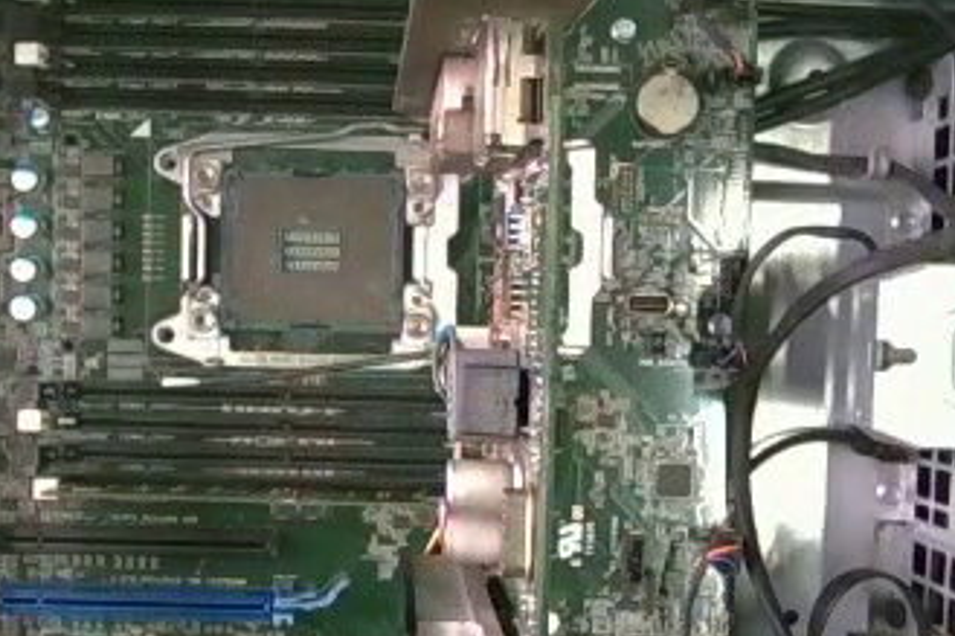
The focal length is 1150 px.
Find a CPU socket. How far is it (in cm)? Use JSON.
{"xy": [314, 236], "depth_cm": 37.1}
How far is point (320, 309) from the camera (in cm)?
37.2
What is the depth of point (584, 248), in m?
0.329
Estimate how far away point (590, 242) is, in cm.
32.5
